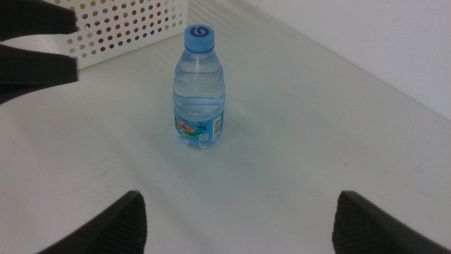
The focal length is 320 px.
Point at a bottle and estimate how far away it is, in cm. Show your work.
Position in the image: (199, 91)
Endpoints: (173, 85), (224, 85)
Span in the image = 224 - 173 = 51 px
Real span ≈ 5.8 cm
Depth = focal length · real span / span in the image = 320 · 5.8 / 51 = 36.4 cm
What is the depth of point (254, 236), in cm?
36.6
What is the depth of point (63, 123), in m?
0.459
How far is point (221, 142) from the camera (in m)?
0.456
